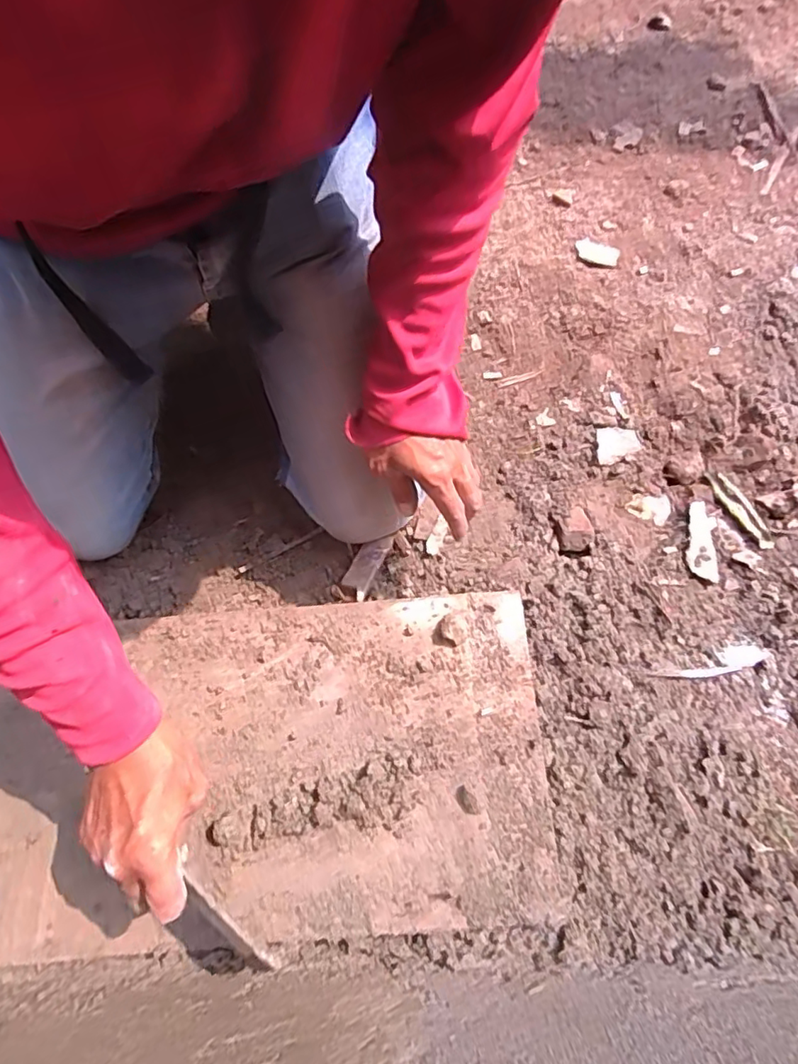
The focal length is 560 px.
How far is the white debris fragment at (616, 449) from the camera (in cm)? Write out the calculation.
Edges: (596, 446), (642, 446)
True span ≈ 5.6 cm
Span in the image = 642 − 596 = 46 px
Depth = focal length × true span ÷ span in the image = 560 × 5.6 ÷ 46 = 68.2 cm
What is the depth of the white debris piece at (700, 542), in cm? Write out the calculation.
Edges: (698, 501), (704, 581)
True span ≈ 9.1 cm
Span in the image = √((704 − 698)² + (581 − 501)²) = 80 px
Depth = focal length × true span ÷ span in the image = 560 × 9.1 ÷ 80 = 63.7 cm
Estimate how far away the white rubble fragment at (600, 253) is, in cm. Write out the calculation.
Edges: (574, 246), (618, 262)
True span ≈ 6.6 cm
Span in the image = √((618 − 574)² + (262 − 246)²) = 47 px
Depth = focal length × true span ÷ span in the image = 560 × 6.6 ÷ 47 = 78.6 cm
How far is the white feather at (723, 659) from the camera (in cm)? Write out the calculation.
Edges: (653, 677), (765, 649)
True span ≈ 12.1 cm
Span in the image = √((765 − 653)² + (677 − 649)²) = 115 px
Depth = focal length × true span ÷ span in the image = 560 × 12.1 ÷ 115 = 58.9 cm
